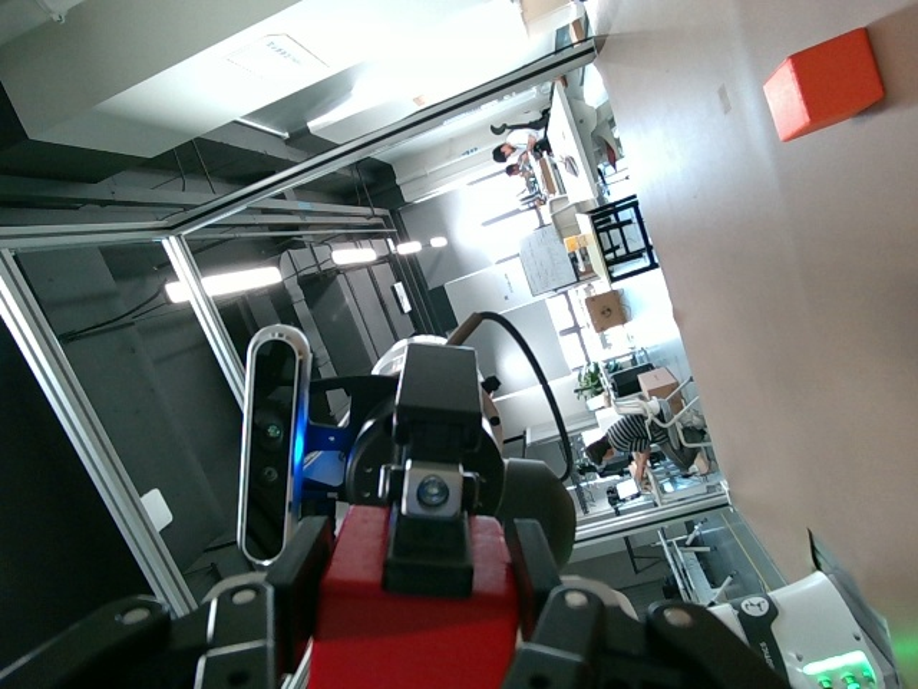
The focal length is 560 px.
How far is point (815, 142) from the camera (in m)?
0.47
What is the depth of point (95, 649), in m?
0.10
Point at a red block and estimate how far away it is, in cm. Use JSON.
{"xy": [826, 82], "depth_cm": 36.8}
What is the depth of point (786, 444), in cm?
79.4
